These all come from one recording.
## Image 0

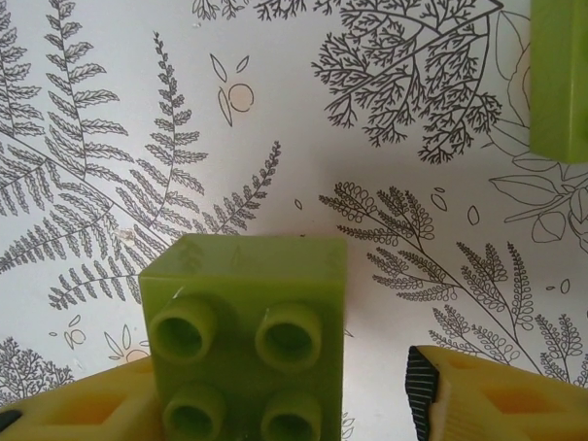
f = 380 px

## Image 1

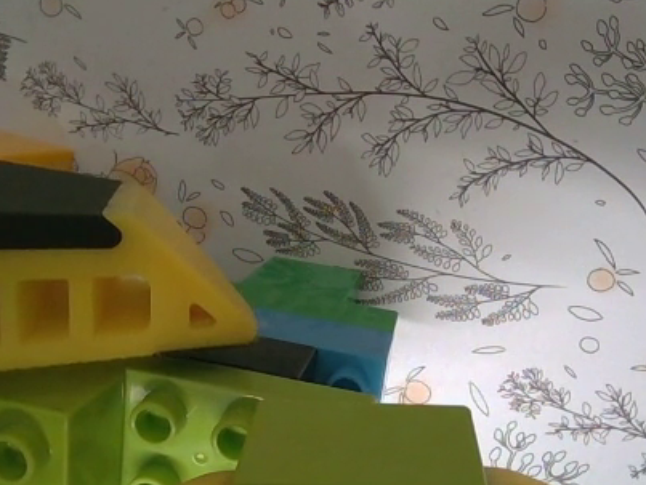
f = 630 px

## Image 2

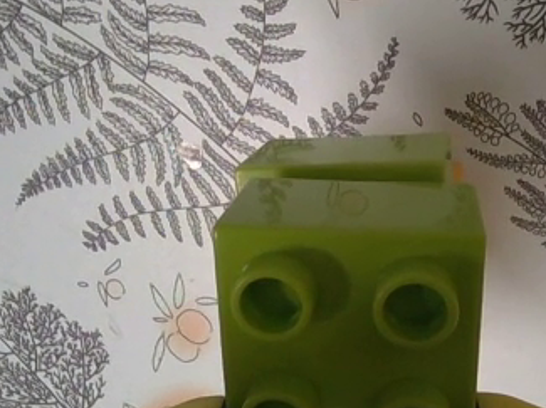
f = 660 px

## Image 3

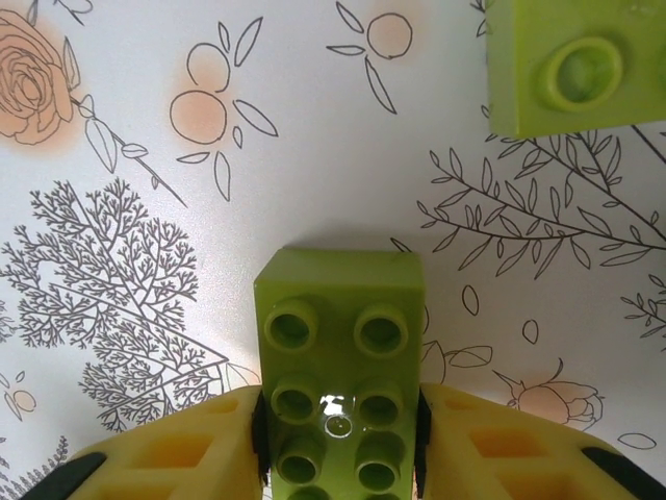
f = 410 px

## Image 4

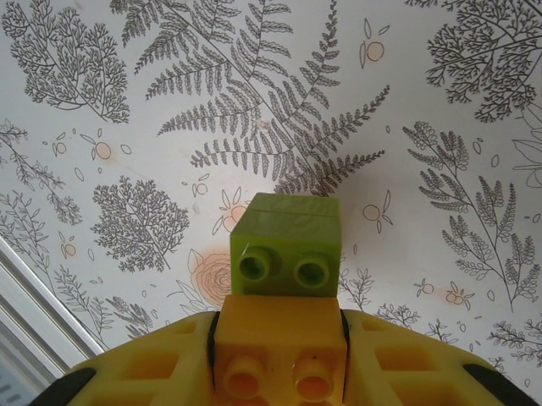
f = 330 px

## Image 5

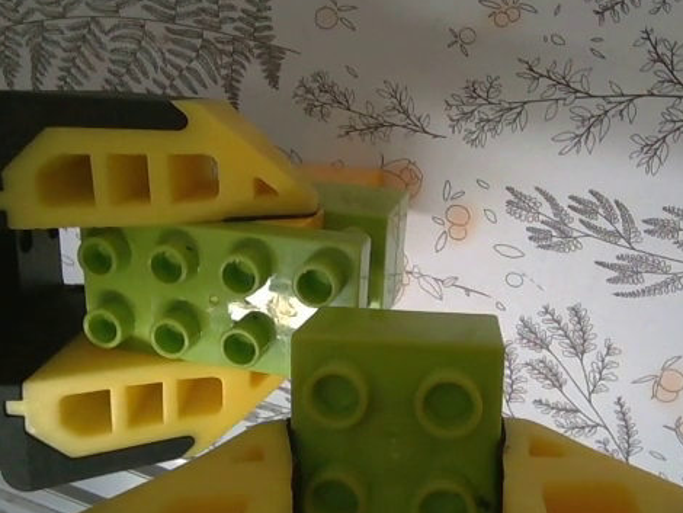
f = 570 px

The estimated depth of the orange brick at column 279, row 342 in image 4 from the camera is 7.7 centimetres.
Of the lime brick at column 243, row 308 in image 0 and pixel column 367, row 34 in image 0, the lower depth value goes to the lime brick at column 243, row 308 in image 0.
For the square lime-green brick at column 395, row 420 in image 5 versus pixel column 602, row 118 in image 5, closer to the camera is the square lime-green brick at column 395, row 420 in image 5.
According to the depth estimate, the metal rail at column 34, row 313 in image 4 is 22.9 centimetres from the camera.
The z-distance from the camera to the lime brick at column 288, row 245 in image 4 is 9.2 centimetres.
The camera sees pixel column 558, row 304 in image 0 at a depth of 10.9 centimetres.
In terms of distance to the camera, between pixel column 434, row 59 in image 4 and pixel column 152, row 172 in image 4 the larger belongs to pixel column 152, row 172 in image 4.
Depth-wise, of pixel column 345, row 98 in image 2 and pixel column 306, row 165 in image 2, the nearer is pixel column 306, row 165 in image 2.
